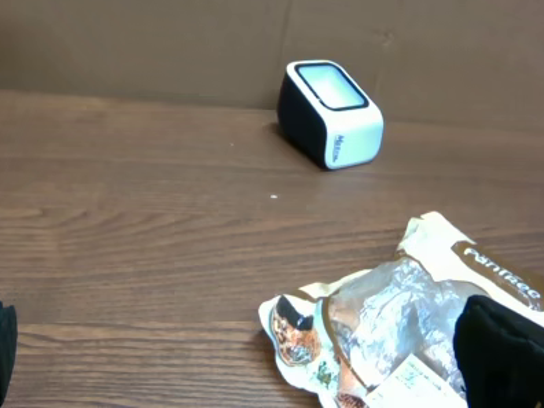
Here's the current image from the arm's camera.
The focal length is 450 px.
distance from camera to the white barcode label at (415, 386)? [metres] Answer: 0.248 m.
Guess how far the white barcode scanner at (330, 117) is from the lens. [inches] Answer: 19.4 in, roughly.
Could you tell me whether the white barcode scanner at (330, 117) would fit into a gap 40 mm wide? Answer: No.
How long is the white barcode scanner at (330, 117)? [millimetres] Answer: I make the white barcode scanner at (330, 117) about 144 mm.
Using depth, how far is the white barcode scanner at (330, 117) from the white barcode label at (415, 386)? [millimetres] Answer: Straight line: 300 mm.
